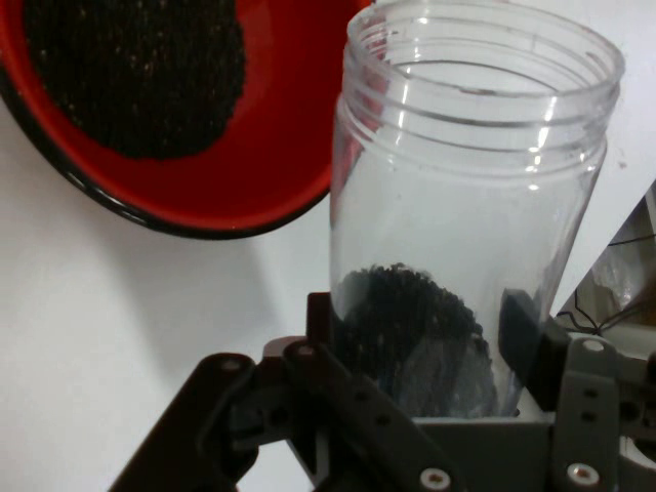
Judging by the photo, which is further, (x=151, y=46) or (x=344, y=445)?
(x=151, y=46)

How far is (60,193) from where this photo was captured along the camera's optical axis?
26.1cm

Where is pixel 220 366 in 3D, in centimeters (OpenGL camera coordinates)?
(-2.4, -2.7, -13.6)

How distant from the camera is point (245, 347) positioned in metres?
0.322

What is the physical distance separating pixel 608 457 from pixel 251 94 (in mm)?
246

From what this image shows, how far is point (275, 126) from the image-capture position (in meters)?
0.300

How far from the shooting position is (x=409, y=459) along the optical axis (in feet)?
0.314

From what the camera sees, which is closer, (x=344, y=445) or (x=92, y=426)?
(x=344, y=445)

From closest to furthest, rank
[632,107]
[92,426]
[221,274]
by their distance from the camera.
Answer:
[92,426]
[221,274]
[632,107]

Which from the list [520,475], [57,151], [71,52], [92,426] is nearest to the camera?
[520,475]

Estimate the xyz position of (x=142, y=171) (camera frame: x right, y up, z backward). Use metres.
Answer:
(-0.081, 0.032, -0.271)

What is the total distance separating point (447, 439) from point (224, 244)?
8.46 inches

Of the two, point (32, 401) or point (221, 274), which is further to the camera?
point (221, 274)

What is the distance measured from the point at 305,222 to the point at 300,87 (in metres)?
0.078

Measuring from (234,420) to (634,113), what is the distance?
0.568 m

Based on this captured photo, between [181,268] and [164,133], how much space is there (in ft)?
0.208

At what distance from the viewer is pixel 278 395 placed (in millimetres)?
137

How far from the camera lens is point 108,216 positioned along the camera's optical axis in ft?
0.899

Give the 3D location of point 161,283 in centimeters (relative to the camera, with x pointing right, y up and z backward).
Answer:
(-7.8, -1.8, -29.1)

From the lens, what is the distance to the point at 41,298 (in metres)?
0.258

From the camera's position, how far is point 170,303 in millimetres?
294

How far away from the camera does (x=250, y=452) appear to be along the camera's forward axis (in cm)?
13.8

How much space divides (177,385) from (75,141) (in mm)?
124
